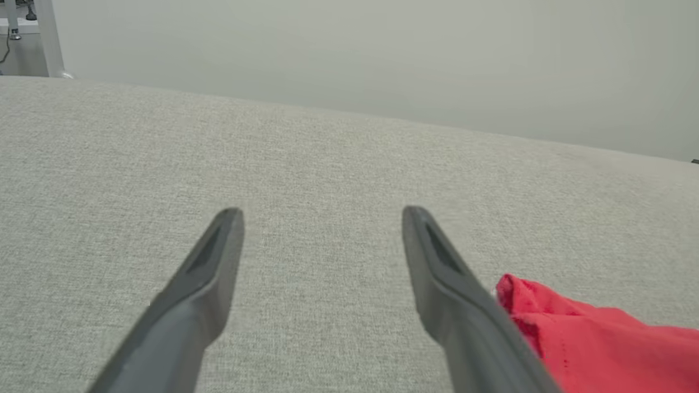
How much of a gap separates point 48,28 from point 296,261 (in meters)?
0.65

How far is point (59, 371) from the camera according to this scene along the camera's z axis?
0.541 feet

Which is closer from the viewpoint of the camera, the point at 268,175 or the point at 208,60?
the point at 268,175

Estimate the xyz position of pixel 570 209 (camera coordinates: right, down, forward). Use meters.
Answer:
(0.189, 0.011, 0.363)

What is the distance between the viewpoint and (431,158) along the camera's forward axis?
390mm

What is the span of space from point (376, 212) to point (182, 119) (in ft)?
0.66

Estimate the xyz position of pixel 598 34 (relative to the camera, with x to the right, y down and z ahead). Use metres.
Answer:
(0.379, -0.248, 0.639)

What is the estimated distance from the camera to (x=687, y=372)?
213 millimetres

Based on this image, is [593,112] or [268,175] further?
[593,112]

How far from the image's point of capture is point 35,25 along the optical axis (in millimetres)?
1353

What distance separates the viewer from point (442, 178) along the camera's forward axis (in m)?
0.36

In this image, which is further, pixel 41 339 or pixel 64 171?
pixel 64 171

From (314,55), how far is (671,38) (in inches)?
21.71

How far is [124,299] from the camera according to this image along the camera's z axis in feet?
0.65

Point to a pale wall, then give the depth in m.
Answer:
(358,9), 0.599 m

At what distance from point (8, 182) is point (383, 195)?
0.27 meters

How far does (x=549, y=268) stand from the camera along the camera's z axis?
292mm

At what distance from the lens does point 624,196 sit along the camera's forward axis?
1.354ft
